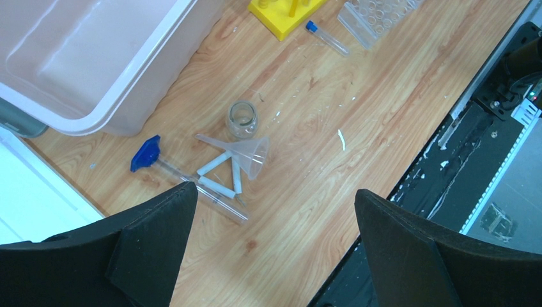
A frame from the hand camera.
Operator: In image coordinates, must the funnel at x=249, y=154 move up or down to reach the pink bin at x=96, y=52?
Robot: up
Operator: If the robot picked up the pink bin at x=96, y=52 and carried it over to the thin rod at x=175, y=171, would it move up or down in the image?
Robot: down
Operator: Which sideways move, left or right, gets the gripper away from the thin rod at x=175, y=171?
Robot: right
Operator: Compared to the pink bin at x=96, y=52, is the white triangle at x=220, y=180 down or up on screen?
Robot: down
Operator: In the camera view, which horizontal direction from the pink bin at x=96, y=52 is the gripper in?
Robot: right
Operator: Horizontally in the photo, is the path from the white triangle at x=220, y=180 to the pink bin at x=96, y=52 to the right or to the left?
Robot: left
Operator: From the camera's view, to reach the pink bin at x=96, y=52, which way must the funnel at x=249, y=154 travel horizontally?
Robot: left
